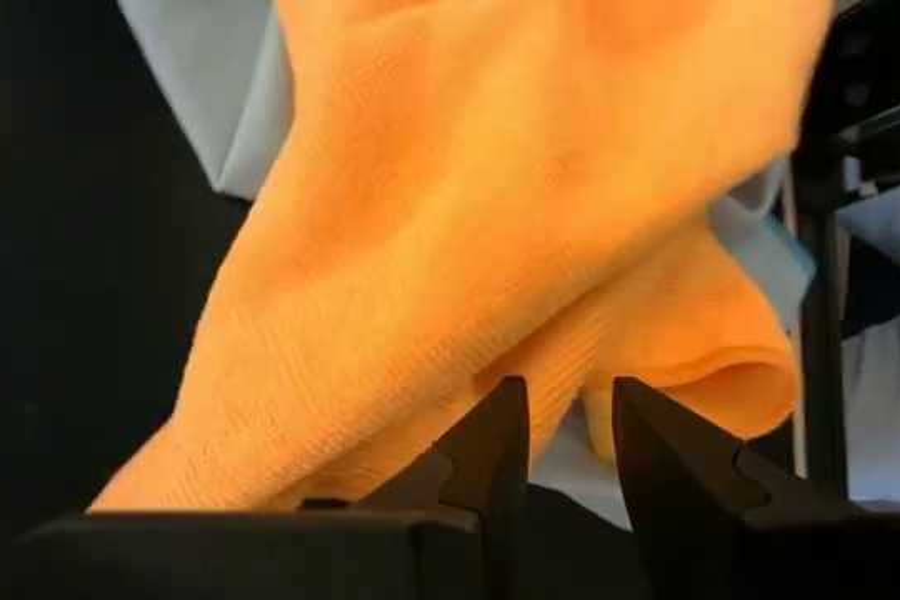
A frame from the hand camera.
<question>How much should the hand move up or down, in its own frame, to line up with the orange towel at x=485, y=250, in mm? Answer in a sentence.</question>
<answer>Relative to where the jaws point in the wrist view, the orange towel at x=485, y=250 is 28 mm up.</answer>
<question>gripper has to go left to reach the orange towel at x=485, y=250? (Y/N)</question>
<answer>Y</answer>
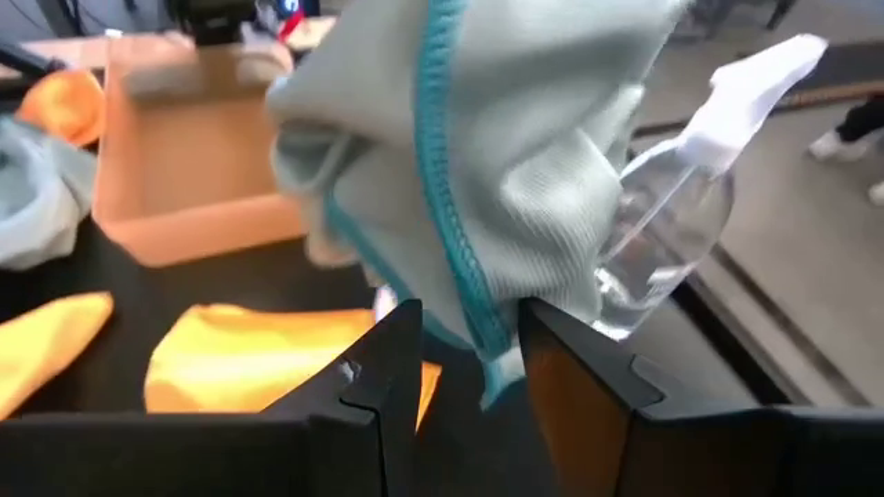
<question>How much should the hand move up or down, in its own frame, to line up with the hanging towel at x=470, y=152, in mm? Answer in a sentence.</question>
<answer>Relative to where the jaws point in the wrist view, the hanging towel at x=470, y=152 is 40 mm up.</answer>
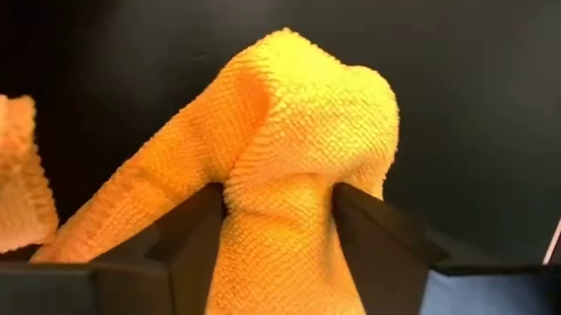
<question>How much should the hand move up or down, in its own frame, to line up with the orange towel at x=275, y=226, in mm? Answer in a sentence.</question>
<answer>Relative to where the jaws point in the wrist view, the orange towel at x=275, y=226 is 3 mm down.</answer>
